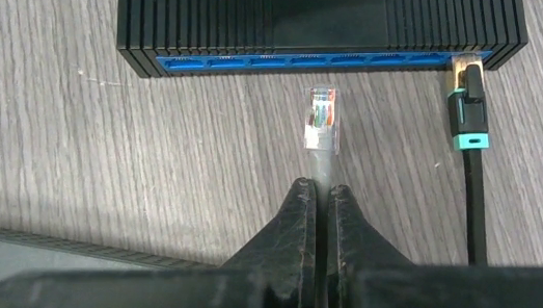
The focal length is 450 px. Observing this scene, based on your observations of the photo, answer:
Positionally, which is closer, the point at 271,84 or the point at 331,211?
the point at 331,211

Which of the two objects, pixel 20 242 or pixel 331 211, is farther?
pixel 20 242

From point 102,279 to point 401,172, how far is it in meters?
0.144

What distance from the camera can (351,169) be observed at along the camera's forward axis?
0.549ft

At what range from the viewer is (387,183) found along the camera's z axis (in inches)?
6.55

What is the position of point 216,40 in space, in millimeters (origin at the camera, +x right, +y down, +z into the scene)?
(-18, -37, 150)

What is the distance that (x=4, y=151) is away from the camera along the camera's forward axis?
6.81 inches

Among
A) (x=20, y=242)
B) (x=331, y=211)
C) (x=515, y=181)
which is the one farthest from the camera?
(x=515, y=181)

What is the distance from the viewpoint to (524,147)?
0.545ft

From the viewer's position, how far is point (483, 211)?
0.160 meters

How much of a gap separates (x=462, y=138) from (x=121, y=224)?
0.407 ft

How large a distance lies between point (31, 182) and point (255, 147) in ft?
0.261

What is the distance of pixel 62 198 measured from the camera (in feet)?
0.557

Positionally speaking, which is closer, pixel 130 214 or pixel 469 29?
pixel 469 29

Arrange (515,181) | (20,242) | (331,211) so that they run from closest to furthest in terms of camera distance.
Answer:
(331,211), (20,242), (515,181)

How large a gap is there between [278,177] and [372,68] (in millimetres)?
54

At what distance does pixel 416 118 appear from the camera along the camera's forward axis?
0.556ft

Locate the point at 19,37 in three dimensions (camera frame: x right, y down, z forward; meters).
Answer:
(-0.093, -0.043, 0.179)

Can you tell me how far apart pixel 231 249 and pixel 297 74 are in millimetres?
70

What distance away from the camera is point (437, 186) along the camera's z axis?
16.5 cm

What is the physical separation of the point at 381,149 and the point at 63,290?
144 millimetres

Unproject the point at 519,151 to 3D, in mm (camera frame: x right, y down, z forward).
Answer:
(98, -1, 166)

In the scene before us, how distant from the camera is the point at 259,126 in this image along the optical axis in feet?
0.562
